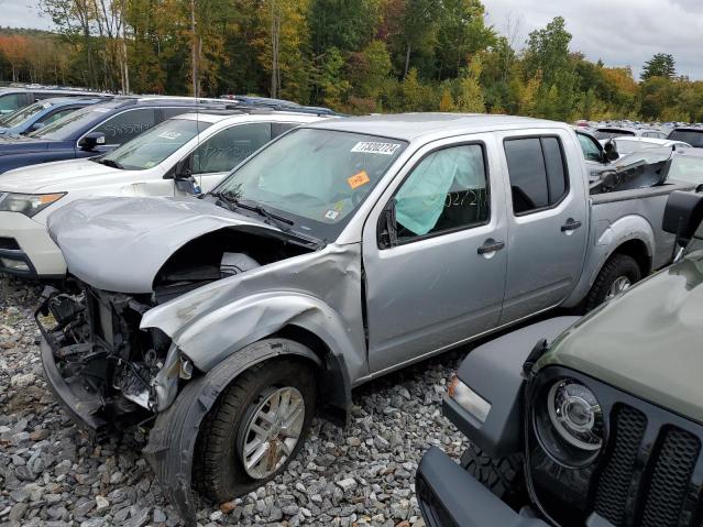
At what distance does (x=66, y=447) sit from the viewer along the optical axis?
3.11 m

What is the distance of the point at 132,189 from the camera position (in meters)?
5.40

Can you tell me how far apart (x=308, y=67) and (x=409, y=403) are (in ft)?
137

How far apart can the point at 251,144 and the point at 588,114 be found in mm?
56756

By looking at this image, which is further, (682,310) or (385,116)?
(385,116)

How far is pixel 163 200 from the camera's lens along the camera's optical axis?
11.4 feet

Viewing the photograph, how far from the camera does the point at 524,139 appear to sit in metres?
3.93

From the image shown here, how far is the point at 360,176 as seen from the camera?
3236 mm

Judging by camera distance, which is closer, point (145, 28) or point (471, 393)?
point (471, 393)

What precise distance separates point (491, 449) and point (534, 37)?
64756 mm

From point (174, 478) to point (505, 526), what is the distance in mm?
1391

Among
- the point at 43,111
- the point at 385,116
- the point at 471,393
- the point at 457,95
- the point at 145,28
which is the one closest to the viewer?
the point at 471,393

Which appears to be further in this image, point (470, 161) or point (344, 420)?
point (470, 161)

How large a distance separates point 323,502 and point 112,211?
6.59 feet

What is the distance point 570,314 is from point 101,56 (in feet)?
89.0

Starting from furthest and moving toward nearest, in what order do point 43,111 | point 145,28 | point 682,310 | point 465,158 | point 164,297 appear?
point 145,28
point 43,111
point 465,158
point 164,297
point 682,310

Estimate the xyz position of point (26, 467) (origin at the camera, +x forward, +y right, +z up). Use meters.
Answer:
(2.95, -1.76, -1.11)

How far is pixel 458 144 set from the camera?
3497mm

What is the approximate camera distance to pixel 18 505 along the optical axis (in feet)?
8.81

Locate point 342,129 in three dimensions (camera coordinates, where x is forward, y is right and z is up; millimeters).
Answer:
(3732, -61, 925)

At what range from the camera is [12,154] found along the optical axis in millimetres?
6921

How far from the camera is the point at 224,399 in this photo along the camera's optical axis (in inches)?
99.8

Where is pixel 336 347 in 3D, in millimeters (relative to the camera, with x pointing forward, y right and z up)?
(2842, -81, -439)
